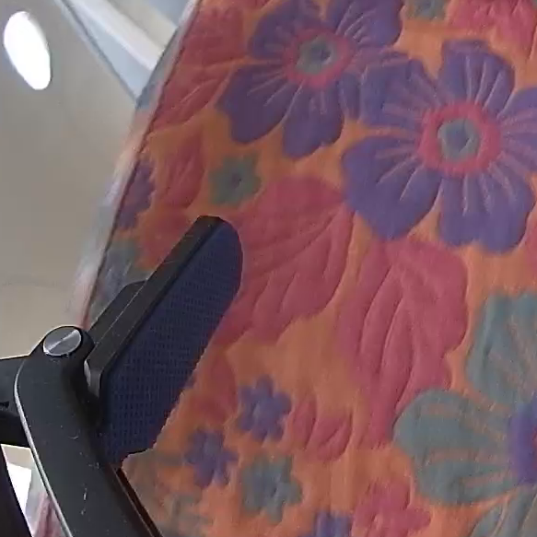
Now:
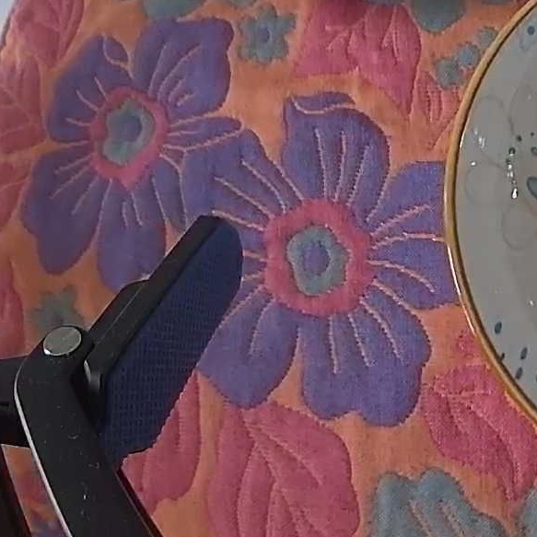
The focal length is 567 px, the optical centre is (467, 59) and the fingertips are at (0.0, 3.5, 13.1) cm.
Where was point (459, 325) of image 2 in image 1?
out of view
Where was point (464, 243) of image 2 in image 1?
out of view
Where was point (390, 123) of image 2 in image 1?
[516, 60]
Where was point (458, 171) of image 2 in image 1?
out of view
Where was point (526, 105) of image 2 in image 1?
out of view
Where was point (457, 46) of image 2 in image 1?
out of view
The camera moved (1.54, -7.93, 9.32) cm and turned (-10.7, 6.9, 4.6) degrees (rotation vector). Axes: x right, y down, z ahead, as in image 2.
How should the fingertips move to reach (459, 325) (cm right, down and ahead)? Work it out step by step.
Match in image 1: out of view, so can't triangulate
Depth by eye ≈ 17.1 cm
Right of the camera ≈ -0.3 cm
Down from the camera ≈ 8.7 cm
From the fingertips = (right, down, depth) - fingertips = (-0.3, 8.7, 17.1) - (0.0, 3.5, 13.1) = (-0.3, 5.2, 4.0) cm
Is that point where the fingertips would close? no
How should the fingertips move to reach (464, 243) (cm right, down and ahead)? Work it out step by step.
Match in image 1: out of view, so can't triangulate
Depth by eye ≈ 15.7 cm
Right of the camera ≈ -0.1 cm
Down from the camera ≈ 5.3 cm
From the fingertips = (right, down, depth) - fingertips = (-0.1, 5.3, 15.7) - (0.0, 3.5, 13.1) = (-0.1, 1.8, 2.6) cm
Is that point where the fingertips would close? no
